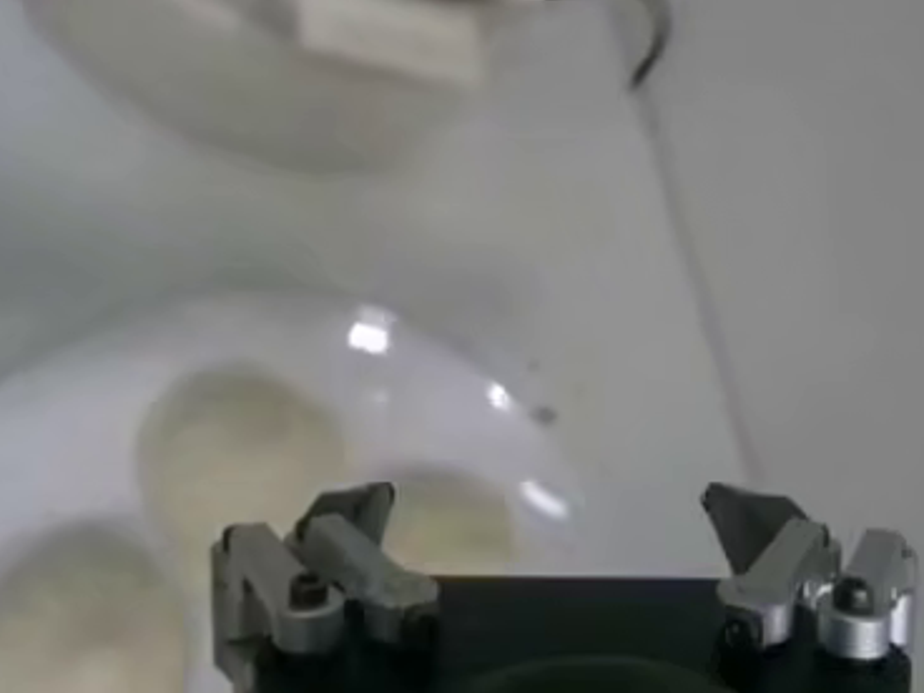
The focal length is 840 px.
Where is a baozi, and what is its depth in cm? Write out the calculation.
Location: (234, 443)
Edge pixels: (149, 518), (306, 397)
Apparent size = sqrt((306 - 149)**2 + (518 - 397)**2) = 198 px
Physical size ~ 8.2 cm
Depth = focal length * physical size / apparent size = 840 * 8.2 / 198 = 34.8 cm
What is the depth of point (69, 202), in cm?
37.1
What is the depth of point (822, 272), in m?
0.527
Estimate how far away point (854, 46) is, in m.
0.510
